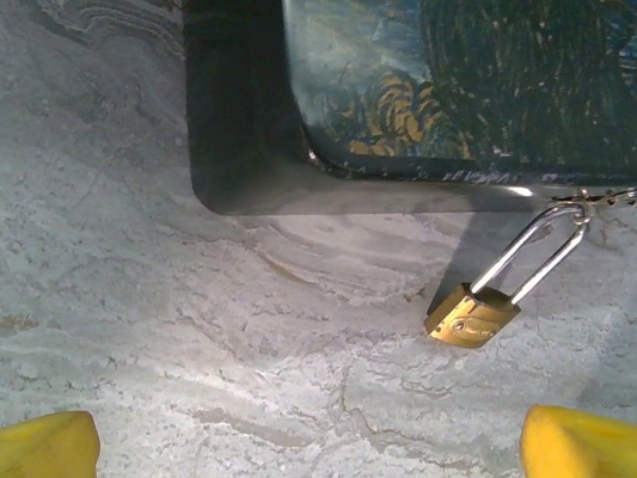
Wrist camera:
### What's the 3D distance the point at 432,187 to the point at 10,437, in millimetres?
97

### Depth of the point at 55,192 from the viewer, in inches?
5.4

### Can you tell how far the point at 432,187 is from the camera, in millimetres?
108

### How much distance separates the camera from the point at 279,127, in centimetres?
9.2

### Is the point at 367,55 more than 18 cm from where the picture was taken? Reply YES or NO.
NO

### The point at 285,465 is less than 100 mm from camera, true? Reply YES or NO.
NO

